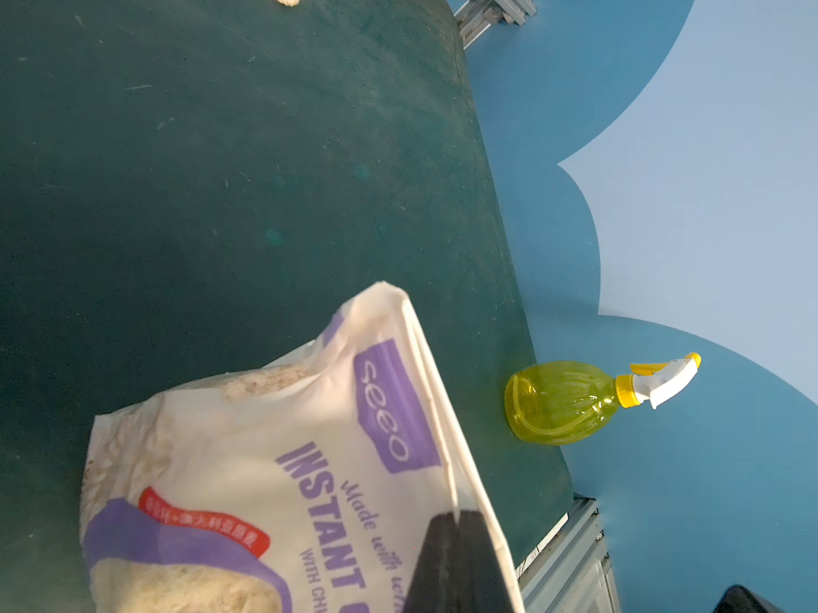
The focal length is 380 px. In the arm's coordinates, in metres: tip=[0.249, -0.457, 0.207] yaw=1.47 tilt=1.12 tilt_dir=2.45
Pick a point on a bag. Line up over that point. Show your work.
Bag: at (283, 488)
Going straight down, the gripper lands at: (205, 484)
Offset right in the picture ~ -0.021 m (measured in the arm's xy plane; from this camera angle, the point appears right of the landing spot)
Offset up in the picture ~ 0.005 m
Picture right, in the arm's axes = (cos(yaw), sin(yaw)) = (cos(1.47), sin(1.47)) = (0.101, 0.995)
Picture up, in the arm's axes = (-sin(yaw), cos(yaw)) = (-0.995, 0.101)
Move = offset right * picture right + offset up * picture up = -0.021 * (0.101, 0.995) + 0.005 * (-0.995, 0.101) = (-0.007, -0.020) m
Target = tip + move = (0.249, -0.457) + (-0.007, -0.020) = (0.242, -0.477) m
Length of the move = sqrt((-0.007)**2 + (-0.020)**2) = 0.021 m
Lined up already (within 0.02 m)? 0.021 >= 0.02, so no
